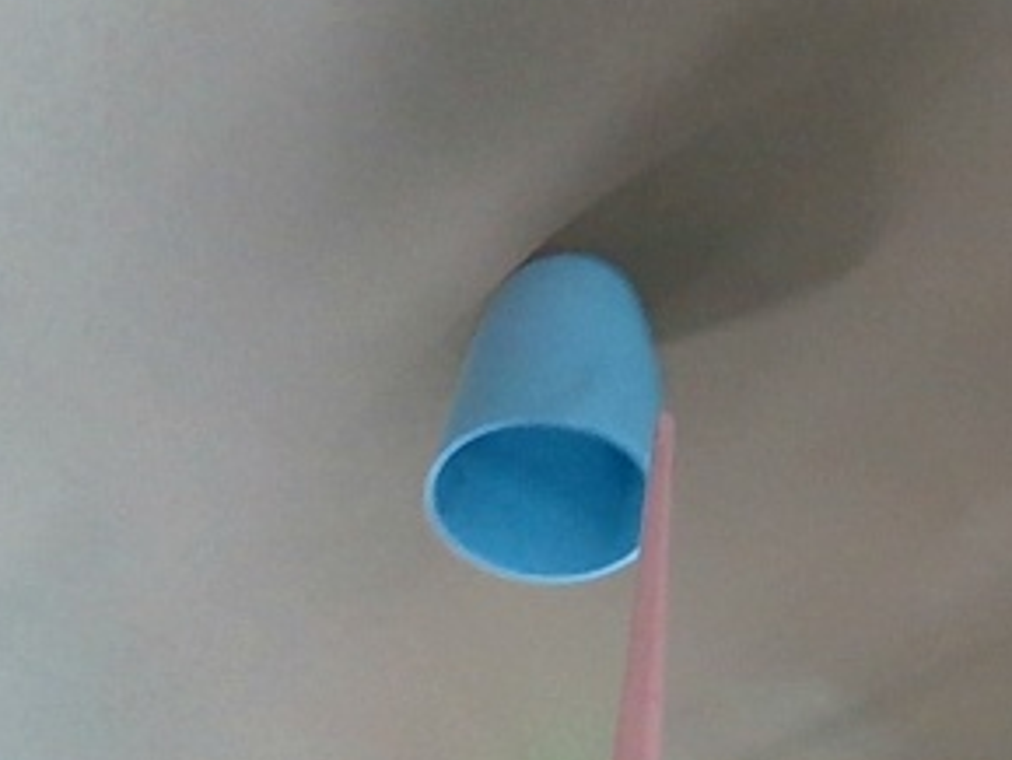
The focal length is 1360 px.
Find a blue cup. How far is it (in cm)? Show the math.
Pixel: (537, 478)
Edge pixels: (522, 581), (572, 252)
Apparent size = sqrt((572 - 522)^2 + (581 - 252)^2) = 333 px
True size: about 12.2 cm
Depth = focal length * true size / apparent size = 1360 * 12.2 / 333 = 49.8 cm
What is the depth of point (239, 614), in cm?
64.1
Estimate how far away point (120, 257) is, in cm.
50.3
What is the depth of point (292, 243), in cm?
49.9
